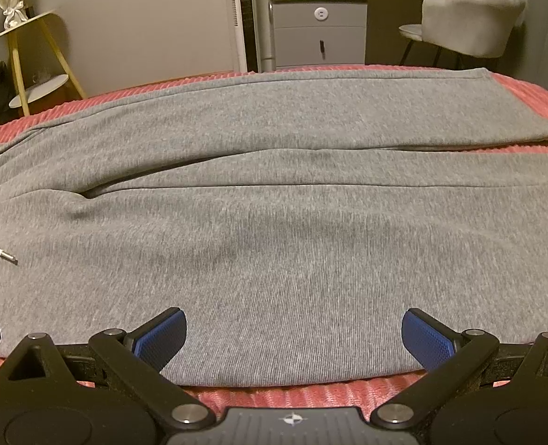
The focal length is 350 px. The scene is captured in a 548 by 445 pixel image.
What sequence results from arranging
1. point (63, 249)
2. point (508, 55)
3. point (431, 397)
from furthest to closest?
point (508, 55), point (63, 249), point (431, 397)

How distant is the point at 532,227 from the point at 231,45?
1.999m

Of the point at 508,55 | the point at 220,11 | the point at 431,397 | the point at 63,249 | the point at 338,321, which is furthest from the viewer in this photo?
the point at 220,11

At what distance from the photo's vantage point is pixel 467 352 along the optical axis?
7.5 cm

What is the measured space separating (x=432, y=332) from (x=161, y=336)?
0.090m

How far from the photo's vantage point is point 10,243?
0.310m

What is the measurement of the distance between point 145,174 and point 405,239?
0.867 feet

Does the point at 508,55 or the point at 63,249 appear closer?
the point at 63,249

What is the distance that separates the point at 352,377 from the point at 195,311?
11.4cm

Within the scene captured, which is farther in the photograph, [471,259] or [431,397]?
[471,259]

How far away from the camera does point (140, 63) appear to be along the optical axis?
1904 mm

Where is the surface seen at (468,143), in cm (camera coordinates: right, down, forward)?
(22.5, -9.5, 35.4)

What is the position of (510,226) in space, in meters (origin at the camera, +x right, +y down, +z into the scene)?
(0.211, 0.002, 0.260)

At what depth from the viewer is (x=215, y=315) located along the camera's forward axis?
229 millimetres

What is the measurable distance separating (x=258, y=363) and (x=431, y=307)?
0.123 metres

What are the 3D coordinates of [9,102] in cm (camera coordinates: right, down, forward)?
(-157.7, -72.3, 154.3)

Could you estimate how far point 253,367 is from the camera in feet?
0.658

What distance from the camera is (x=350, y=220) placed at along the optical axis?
27.5 centimetres

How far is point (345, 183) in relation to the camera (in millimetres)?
314

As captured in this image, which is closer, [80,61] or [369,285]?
[369,285]

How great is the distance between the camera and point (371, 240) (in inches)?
10.34

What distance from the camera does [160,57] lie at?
189.6cm

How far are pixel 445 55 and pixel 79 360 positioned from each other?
1887 mm
